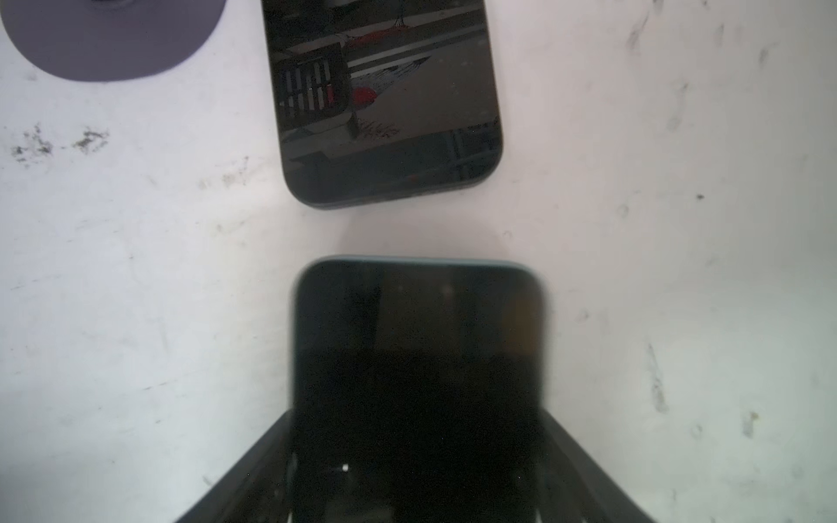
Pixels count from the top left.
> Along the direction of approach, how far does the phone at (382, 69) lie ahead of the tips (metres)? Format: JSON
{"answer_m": 0.050}
